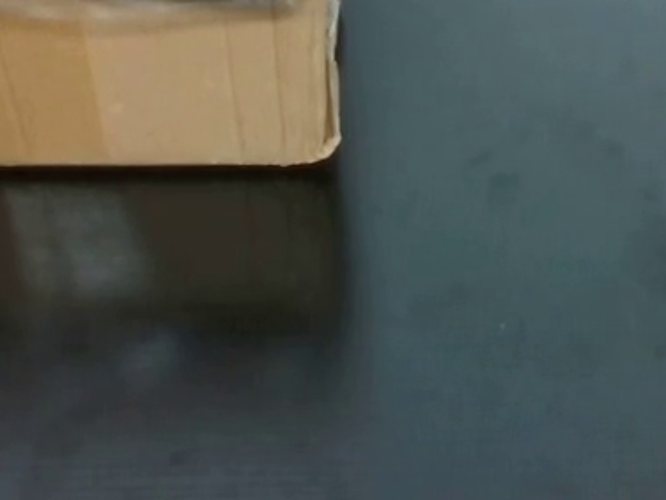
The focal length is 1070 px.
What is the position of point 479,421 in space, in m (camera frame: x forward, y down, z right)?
(0.356, 0.057, 0.049)

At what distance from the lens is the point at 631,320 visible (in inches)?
15.40

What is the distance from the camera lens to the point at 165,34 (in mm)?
419

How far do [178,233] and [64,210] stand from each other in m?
0.049

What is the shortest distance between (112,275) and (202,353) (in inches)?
2.23

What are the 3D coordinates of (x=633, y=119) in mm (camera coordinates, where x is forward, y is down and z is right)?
(489, -60, 139)

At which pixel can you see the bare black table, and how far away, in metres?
(603,220), 0.434 metres

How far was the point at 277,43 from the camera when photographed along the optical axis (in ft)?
1.388

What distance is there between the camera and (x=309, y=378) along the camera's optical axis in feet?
1.221

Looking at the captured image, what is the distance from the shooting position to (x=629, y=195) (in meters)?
0.446

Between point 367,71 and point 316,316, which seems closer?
point 316,316

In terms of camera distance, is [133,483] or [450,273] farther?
[450,273]

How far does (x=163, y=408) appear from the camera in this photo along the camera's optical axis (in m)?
0.364

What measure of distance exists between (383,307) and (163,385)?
3.31 inches

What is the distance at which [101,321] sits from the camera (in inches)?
15.59

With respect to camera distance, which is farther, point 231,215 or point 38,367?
point 231,215

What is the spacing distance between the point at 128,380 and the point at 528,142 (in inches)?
8.23

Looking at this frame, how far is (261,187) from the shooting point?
45.7 cm
